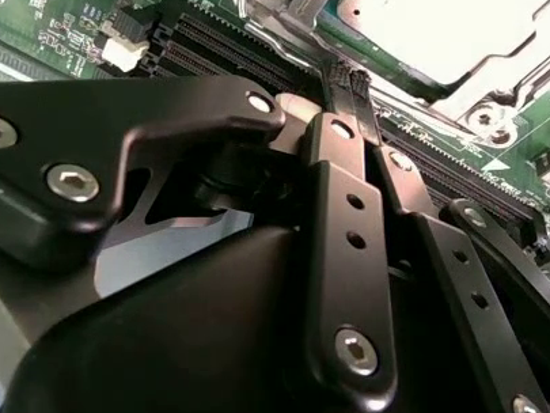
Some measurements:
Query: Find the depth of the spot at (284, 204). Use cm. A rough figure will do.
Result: 12 centimeters
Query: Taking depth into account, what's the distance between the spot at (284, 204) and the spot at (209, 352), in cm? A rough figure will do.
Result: 5 centimeters
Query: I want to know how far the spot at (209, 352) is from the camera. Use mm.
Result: 68 millimeters
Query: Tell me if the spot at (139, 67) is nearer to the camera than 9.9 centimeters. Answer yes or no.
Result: no
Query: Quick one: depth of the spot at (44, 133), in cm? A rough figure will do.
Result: 8 centimeters
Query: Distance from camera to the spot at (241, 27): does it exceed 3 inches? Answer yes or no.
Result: yes
